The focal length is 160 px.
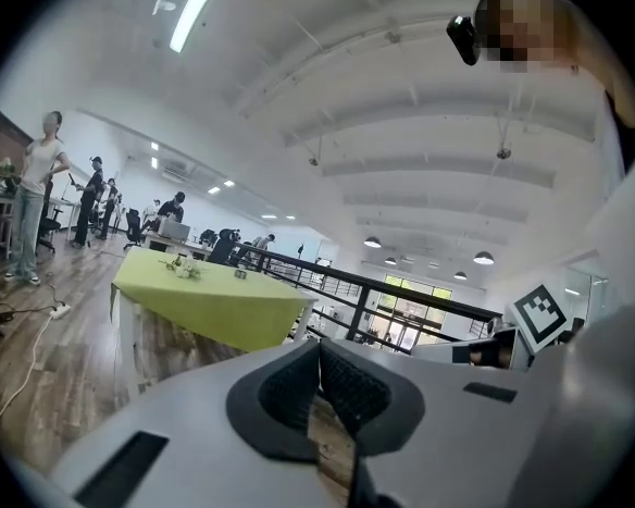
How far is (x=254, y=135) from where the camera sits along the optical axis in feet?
9.304

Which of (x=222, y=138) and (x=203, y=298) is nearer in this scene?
(x=203, y=298)

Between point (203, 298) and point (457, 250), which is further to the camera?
point (457, 250)

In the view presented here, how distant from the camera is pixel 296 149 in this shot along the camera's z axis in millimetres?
3594

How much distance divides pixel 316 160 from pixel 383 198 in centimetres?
281.6

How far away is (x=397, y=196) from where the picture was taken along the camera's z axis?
14.888 feet

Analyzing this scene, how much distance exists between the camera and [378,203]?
483.1 cm

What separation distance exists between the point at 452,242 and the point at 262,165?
6.477 m

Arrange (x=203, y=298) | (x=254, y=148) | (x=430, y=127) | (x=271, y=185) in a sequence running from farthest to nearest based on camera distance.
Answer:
(x=271, y=185)
(x=254, y=148)
(x=430, y=127)
(x=203, y=298)

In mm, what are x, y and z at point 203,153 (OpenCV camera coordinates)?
(-1940, -1741, 2254)

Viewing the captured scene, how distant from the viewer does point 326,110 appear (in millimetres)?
2406

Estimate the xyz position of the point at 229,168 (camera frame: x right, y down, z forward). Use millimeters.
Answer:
(-1629, -1623, 2681)

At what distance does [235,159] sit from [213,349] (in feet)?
10.279

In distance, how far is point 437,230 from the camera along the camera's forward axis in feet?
15.492

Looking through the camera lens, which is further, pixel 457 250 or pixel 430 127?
pixel 457 250

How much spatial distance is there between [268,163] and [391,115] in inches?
100.84

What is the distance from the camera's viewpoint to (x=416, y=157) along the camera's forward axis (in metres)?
2.925

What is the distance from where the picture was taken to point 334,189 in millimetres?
5173

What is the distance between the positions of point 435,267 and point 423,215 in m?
2.650

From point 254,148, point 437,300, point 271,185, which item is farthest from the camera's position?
point 271,185

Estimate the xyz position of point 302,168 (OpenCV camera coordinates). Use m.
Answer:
(-0.377, -2.239, 4.006)

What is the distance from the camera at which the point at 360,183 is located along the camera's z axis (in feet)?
14.712

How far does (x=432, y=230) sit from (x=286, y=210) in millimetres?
4657
